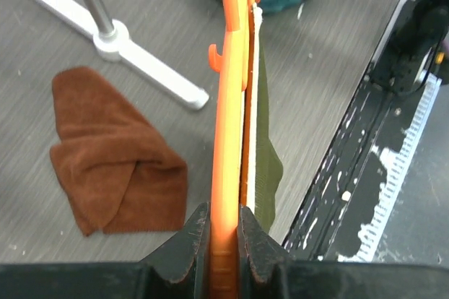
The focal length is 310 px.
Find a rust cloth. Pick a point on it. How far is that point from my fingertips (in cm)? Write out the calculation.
Where the fingertips would meet: pixel (220, 212), depth ≈ 14.9 cm
Rust cloth: pixel (120, 170), depth ≈ 42.9 cm
Ahead = object depth - fingertip depth = 42.9 - 14.9 = 28.0 cm
Right of the fingertips ≈ -14.1 cm
Down from the fingertips ≈ -2.5 cm
Straight-line distance = √(ahead² + right² + down²) = √(28.0² + (-14.1)² + (-2.5)²) = 31.4 cm
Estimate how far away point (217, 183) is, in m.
0.116
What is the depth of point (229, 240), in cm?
10.9
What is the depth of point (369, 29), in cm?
56.6
